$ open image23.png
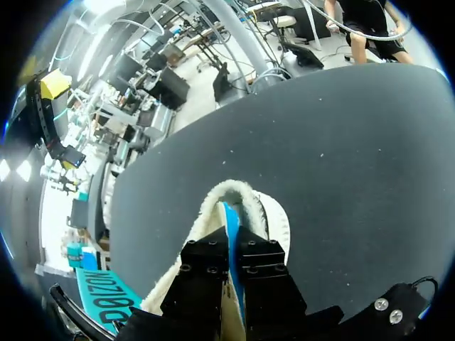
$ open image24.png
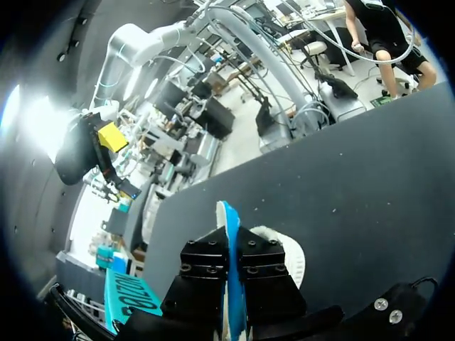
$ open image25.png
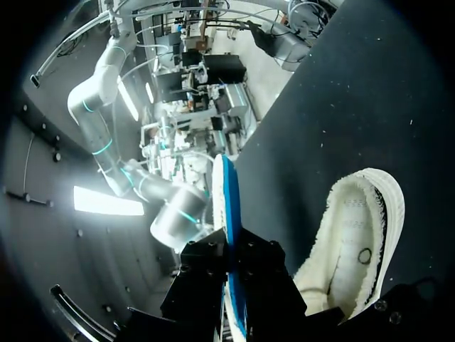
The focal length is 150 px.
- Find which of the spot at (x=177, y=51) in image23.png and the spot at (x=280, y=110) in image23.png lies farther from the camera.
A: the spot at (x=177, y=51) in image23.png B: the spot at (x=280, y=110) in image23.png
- A
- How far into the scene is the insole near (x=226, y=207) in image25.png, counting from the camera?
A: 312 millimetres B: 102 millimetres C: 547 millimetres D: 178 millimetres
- B
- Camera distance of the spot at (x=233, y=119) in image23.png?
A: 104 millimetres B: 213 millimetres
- B
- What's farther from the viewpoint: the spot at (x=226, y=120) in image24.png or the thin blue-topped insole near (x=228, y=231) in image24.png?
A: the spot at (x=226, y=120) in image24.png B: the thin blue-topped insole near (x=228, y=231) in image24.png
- A
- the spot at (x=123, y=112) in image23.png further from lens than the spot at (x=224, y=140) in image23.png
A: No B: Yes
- B
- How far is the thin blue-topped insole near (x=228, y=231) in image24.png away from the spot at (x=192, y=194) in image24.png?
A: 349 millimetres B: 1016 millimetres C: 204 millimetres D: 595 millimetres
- A
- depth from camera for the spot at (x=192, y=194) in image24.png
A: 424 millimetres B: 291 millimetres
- A
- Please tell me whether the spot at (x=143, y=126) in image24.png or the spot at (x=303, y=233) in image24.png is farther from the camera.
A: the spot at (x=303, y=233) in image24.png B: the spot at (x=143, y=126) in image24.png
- B
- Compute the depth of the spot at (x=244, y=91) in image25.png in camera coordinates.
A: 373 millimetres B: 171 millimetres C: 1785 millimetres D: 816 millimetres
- C
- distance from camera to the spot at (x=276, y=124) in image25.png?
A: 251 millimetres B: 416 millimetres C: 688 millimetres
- A
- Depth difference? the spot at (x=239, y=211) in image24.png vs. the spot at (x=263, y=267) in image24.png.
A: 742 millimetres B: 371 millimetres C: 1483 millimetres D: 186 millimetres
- D
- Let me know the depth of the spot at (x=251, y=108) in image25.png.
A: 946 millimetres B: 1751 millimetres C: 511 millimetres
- B
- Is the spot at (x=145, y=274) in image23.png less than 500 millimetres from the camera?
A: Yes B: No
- A
